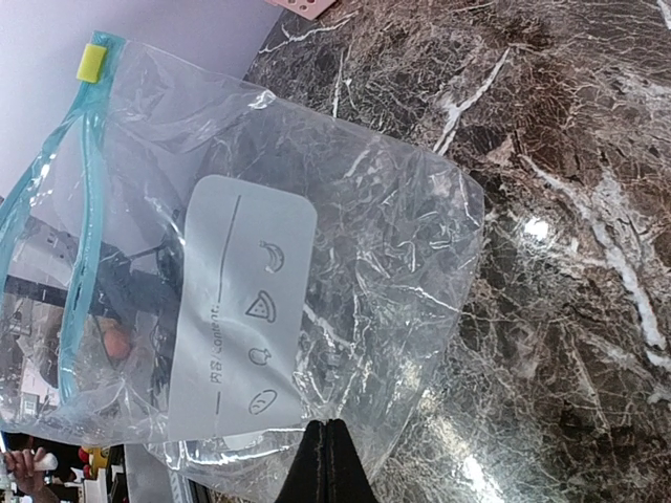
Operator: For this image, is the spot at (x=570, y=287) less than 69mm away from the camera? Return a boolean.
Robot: false
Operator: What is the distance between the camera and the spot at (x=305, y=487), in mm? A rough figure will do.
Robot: I'd estimate 61mm.
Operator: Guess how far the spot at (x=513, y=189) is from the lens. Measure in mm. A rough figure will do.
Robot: Maybe 134mm.
